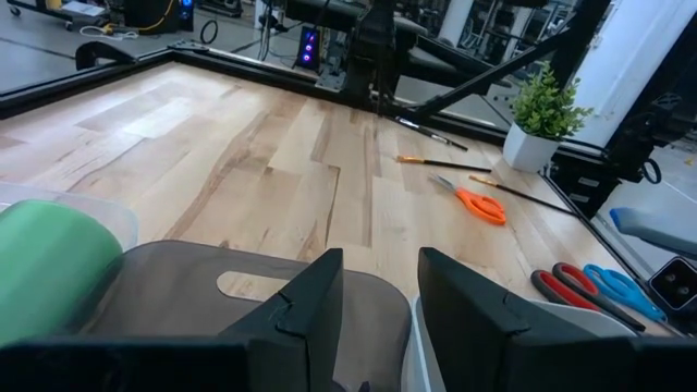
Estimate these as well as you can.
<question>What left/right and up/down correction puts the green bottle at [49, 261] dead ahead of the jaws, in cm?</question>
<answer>16.9cm left and 3.8cm down to line up with the green bottle at [49, 261].</answer>
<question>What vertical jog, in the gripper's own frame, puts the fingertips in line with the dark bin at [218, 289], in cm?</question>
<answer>9.3cm down.</answer>
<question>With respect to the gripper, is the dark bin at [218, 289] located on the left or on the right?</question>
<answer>Confirmed: left.</answer>
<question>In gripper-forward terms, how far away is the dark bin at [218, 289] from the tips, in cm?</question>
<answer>12.1cm forward.</answer>
